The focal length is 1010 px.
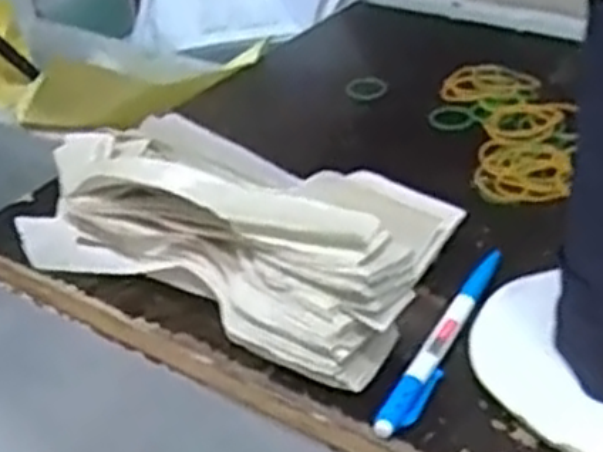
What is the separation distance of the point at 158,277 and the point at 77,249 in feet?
0.183

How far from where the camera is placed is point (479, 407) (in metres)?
0.429

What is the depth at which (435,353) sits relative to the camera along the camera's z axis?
449 millimetres

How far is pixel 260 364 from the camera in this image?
46.2cm

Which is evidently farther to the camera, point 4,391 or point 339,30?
point 4,391

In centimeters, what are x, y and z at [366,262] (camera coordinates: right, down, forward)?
(2.7, 1.5, 42.3)

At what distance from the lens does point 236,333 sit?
1.529ft

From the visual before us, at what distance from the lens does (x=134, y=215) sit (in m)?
0.512

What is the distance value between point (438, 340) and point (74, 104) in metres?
0.344

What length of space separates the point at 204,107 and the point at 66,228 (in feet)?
0.672

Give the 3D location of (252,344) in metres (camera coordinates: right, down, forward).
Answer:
(-0.023, 0.054, 0.458)

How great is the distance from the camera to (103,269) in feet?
1.698

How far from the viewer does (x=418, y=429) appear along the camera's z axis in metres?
0.418

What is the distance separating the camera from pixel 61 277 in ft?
1.716

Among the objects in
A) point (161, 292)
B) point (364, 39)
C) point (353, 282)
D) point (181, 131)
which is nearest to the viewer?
point (353, 282)

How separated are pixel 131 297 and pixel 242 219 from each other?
0.086 metres

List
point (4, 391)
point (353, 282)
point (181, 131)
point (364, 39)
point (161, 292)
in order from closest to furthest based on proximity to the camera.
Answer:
point (353, 282) < point (161, 292) < point (181, 131) < point (364, 39) < point (4, 391)

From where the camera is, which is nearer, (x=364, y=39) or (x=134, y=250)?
(x=134, y=250)

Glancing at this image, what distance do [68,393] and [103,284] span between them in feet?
1.366

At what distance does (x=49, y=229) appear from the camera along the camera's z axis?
53.9 cm

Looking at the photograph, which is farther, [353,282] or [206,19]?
[206,19]

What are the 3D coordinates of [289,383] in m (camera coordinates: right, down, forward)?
(-0.006, 0.071, 0.452)

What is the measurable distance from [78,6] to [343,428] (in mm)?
693
